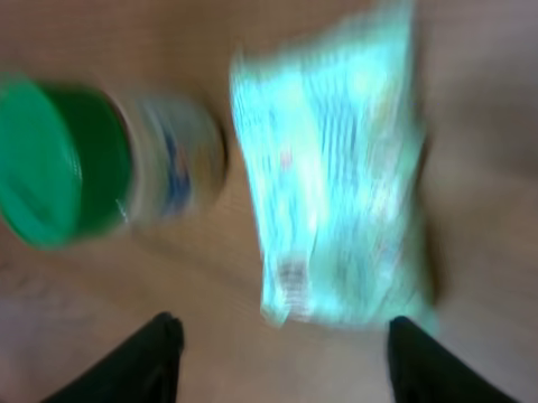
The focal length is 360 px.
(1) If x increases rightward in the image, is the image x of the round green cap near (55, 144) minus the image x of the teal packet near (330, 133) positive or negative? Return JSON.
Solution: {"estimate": "negative"}
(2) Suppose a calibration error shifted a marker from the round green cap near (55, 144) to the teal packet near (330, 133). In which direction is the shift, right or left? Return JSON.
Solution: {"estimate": "right"}
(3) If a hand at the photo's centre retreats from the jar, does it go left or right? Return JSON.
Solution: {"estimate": "right"}
